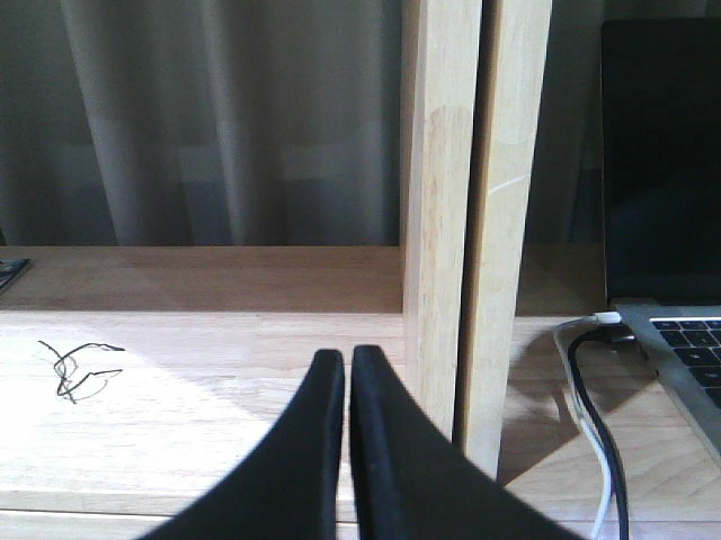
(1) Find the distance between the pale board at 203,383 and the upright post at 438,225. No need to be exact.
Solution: 0.23 metres.
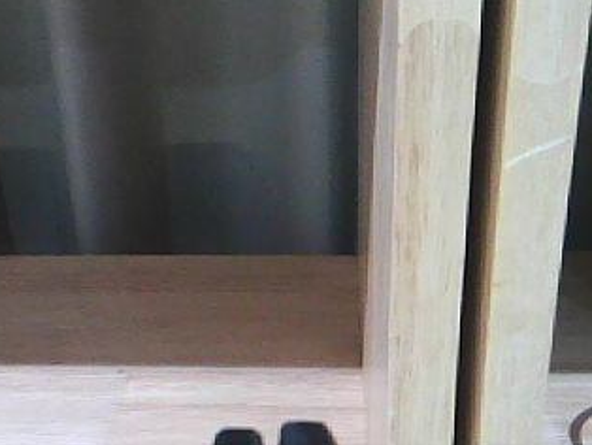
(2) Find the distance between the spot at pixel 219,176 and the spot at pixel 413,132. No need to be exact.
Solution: 0.43 metres.
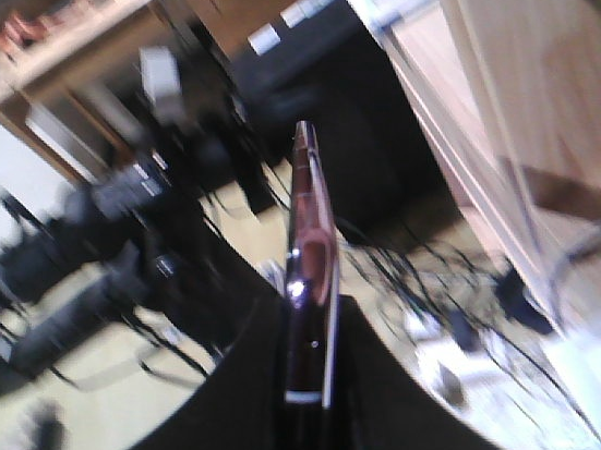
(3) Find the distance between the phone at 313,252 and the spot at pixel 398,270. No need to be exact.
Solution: 1.43 metres.
